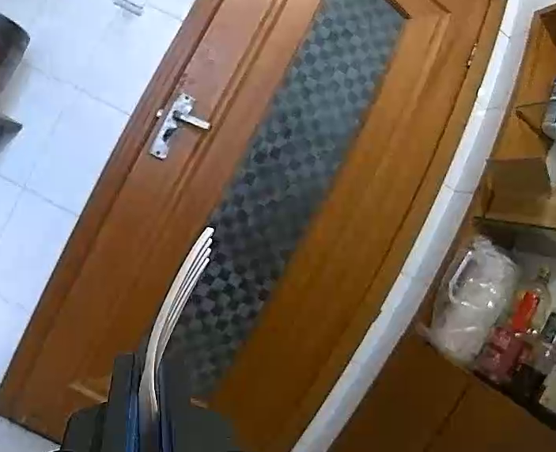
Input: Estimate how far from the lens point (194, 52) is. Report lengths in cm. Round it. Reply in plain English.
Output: Relative to the camera, point (194, 52) sits at a depth of 120 cm.
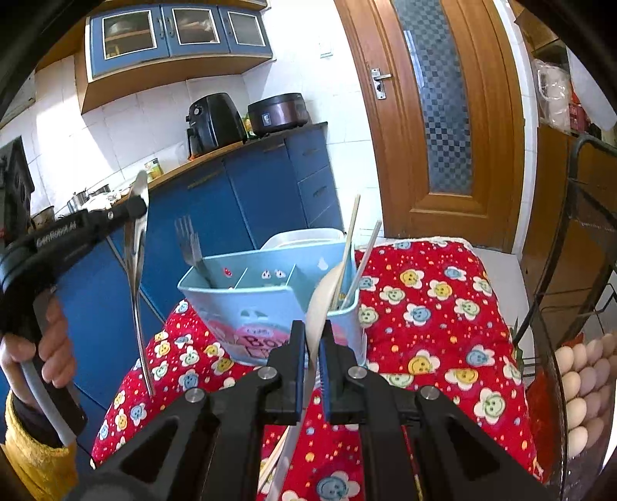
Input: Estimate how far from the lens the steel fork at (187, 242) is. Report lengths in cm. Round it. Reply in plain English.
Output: Relative to the camera, the steel fork at (187, 242) sits at a depth of 25 cm.
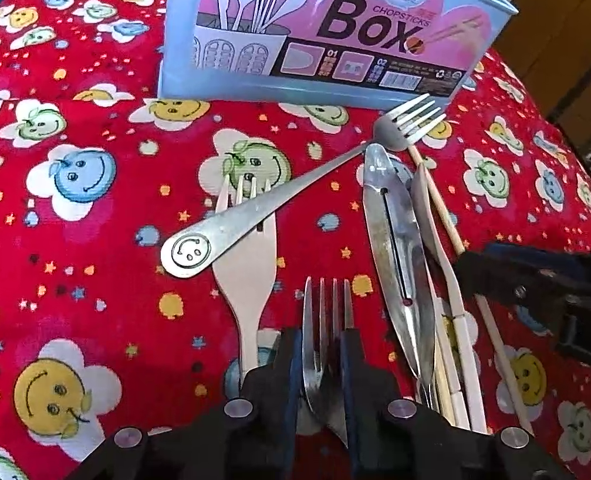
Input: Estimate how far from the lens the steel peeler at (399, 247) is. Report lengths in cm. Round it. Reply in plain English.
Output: Relative to the camera, the steel peeler at (399, 247) sits at a depth of 15 cm.
